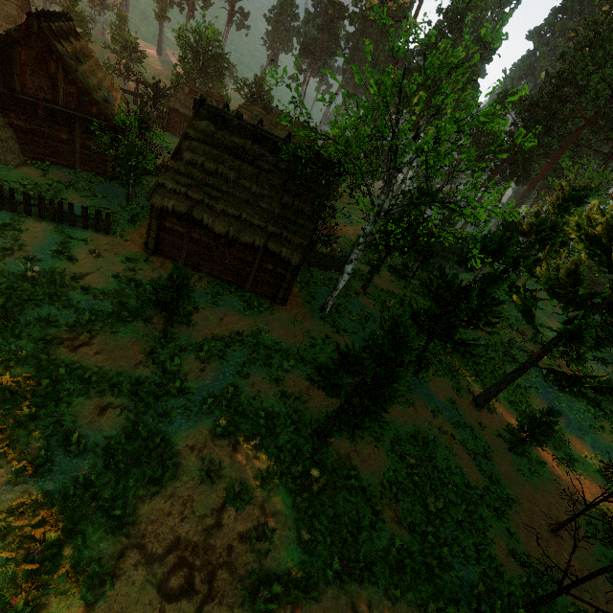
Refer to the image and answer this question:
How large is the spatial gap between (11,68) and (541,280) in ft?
106

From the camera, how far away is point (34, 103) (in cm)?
1914

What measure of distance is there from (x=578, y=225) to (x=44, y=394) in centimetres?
2212

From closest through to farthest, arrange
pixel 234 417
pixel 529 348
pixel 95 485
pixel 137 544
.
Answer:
pixel 137 544, pixel 95 485, pixel 234 417, pixel 529 348

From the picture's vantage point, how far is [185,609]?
258 inches

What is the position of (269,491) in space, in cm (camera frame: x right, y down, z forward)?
(-113, 569, 941)

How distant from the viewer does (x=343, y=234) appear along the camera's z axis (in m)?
36.3

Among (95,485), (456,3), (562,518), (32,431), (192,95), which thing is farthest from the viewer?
(456,3)

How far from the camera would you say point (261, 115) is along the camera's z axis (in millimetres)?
37219

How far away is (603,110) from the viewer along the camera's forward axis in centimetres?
3866

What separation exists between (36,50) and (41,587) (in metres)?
26.1

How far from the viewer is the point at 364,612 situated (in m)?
7.91

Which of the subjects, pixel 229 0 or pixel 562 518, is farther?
pixel 229 0

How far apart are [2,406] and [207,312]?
803 centimetres

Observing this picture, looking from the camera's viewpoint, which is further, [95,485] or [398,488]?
[398,488]

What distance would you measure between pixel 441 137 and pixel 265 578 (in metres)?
14.4

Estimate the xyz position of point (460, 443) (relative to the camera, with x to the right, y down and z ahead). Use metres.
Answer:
(7.77, 6.94, 15.48)

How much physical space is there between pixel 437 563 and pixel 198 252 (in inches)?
667

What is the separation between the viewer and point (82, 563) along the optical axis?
20.5 feet

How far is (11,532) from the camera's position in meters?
6.32

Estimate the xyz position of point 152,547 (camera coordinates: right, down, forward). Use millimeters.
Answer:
(-3642, 5707, 7262)

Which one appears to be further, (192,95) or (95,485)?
(192,95)

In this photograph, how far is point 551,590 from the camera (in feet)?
36.2
